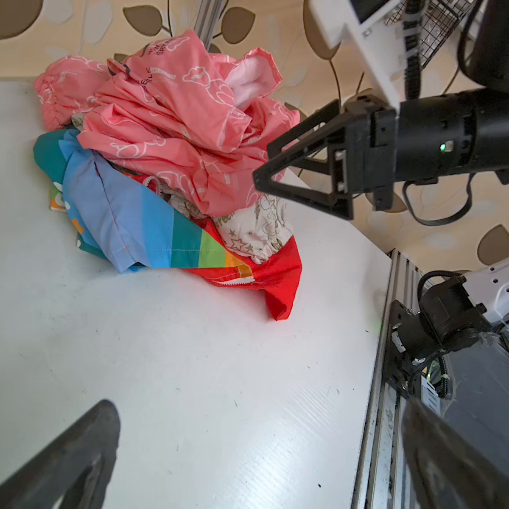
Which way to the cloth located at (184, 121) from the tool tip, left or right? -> Left, judging by the image.
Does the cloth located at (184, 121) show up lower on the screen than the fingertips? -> No.
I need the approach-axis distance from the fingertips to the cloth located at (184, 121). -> 0.331 m ahead.
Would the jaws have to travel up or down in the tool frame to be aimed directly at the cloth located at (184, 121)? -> The gripper should go up.
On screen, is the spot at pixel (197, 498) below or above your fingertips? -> In the picture, the spot at pixel (197, 498) is below the fingertips.
